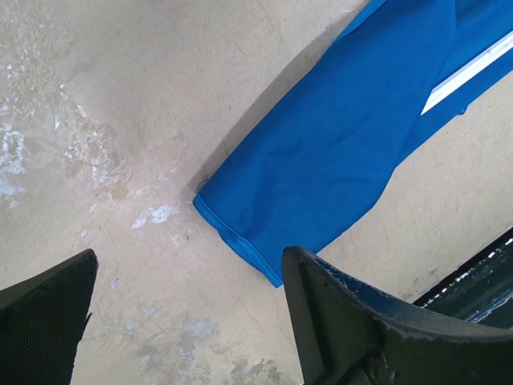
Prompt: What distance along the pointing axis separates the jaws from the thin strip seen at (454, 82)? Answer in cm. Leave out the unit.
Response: 13.7

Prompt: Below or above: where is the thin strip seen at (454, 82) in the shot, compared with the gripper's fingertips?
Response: above

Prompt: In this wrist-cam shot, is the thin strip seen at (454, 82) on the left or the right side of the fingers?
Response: right

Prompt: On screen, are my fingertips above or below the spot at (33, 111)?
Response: below

